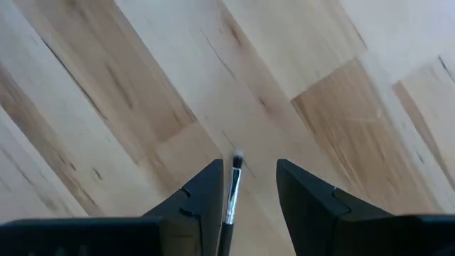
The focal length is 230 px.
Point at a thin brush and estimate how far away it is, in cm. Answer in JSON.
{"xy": [237, 158], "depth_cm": 11.8}
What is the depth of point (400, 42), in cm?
10.3
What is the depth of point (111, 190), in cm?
12.6
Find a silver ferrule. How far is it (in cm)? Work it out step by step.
Position in the image: (232, 195)
Edge pixels: (228, 223), (237, 167)
Apparent size = √((237 - 228)² + (223 - 167)²) = 57 px
Physical size ≈ 3.1 cm
Distance from the camera = focal length · physical size / apparent size = 230 · 3.1 / 57 = 12.5 cm
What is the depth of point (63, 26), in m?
0.113
